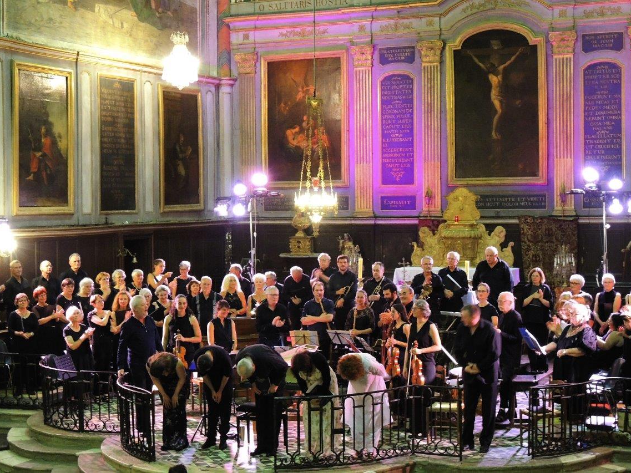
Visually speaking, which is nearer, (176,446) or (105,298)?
(176,446)

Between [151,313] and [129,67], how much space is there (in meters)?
6.56

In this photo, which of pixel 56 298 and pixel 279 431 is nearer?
pixel 279 431

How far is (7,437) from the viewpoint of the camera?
36.6 ft

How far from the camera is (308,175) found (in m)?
16.7

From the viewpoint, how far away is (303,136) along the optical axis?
65.5ft

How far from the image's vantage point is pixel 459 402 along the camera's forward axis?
918cm

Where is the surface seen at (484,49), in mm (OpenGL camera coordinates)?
(3342, 3703, -18775)

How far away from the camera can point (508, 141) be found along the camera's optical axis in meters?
18.8

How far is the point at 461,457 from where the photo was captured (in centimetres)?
915

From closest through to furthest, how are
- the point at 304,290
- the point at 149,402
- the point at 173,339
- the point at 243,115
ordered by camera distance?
the point at 149,402 → the point at 173,339 → the point at 304,290 → the point at 243,115

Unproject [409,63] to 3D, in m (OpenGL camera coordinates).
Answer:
(1.91, 3.51, -19.30)

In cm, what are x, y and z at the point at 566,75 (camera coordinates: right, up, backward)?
(485, 312, -1834)

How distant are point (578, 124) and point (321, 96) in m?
5.19

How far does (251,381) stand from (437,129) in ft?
35.6

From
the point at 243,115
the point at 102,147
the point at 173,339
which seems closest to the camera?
the point at 173,339

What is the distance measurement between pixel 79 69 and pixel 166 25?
9.07 ft

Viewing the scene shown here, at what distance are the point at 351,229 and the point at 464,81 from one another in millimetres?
3761

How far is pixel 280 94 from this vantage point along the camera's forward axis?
20099mm

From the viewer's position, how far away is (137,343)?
420 inches

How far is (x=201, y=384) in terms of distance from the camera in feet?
34.5

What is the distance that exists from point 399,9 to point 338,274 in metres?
7.85

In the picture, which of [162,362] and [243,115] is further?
[243,115]
